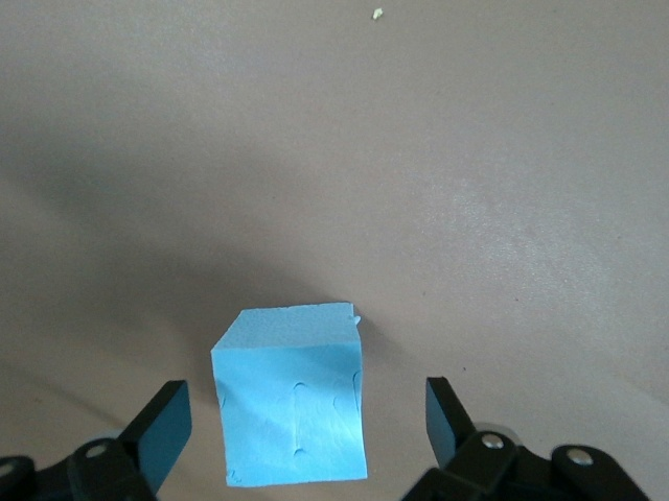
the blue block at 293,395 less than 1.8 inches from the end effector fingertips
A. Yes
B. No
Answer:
A
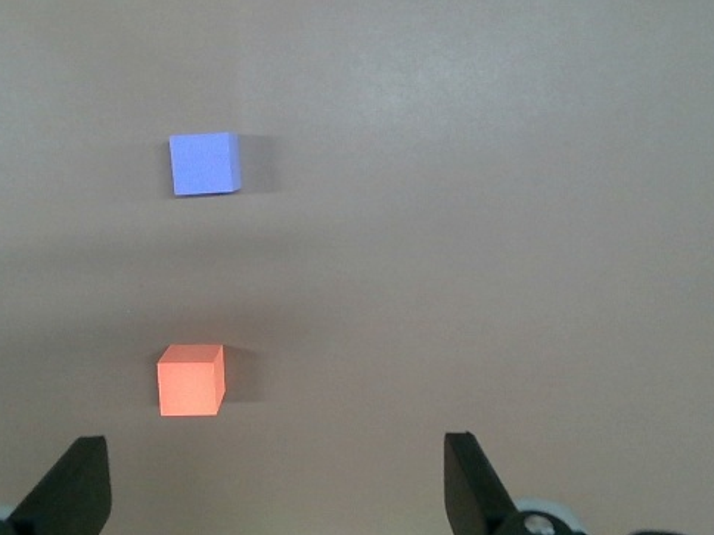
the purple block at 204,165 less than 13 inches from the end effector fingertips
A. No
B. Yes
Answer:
A
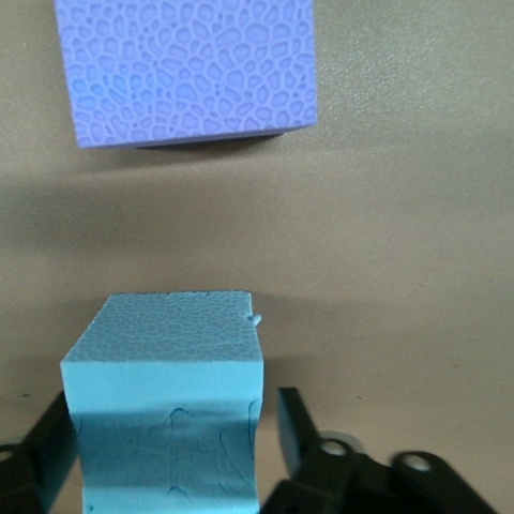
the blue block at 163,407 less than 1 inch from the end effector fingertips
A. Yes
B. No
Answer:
B
